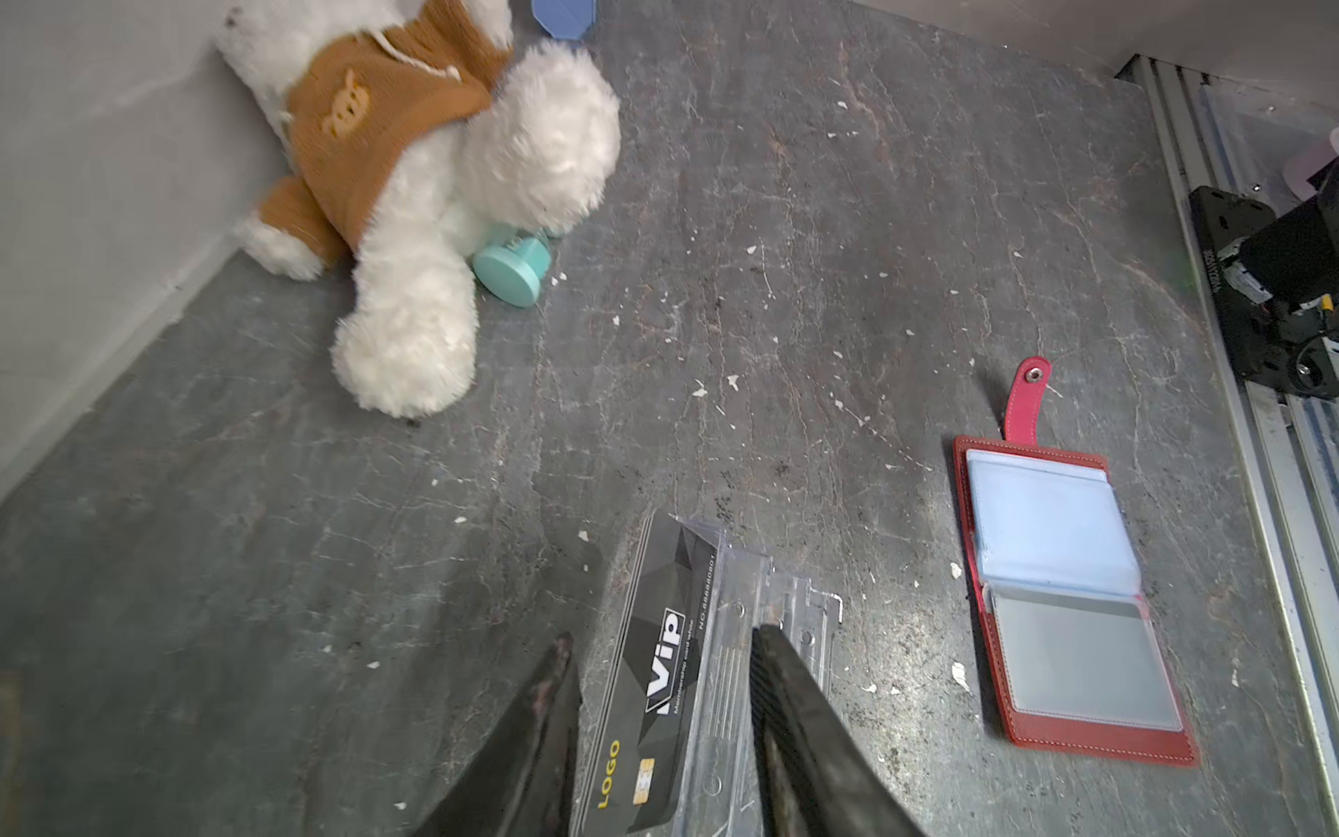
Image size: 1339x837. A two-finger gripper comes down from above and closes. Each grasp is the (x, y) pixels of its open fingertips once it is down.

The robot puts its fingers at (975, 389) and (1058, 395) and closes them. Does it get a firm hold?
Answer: Yes

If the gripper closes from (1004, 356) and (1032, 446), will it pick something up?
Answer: No

